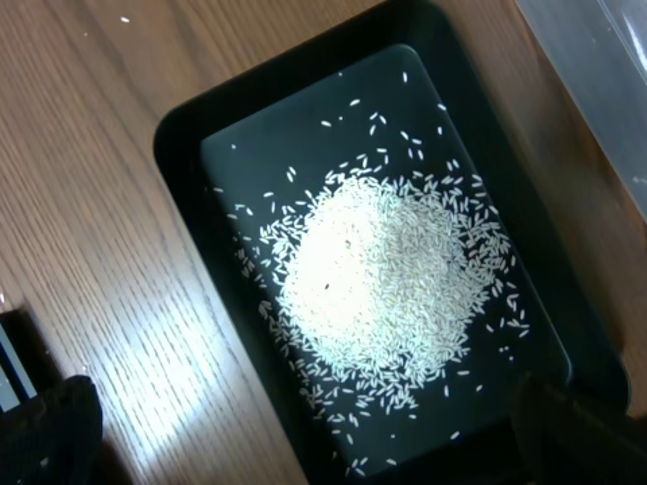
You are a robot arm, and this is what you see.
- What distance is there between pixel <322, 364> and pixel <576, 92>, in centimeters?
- Roughly 23.8 centimeters.
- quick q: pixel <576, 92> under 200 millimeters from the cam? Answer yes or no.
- No.
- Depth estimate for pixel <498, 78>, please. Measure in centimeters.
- Roughly 28.6 centimeters.
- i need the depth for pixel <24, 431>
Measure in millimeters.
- Roughly 73 millimeters.
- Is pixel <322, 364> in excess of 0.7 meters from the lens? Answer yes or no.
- No.
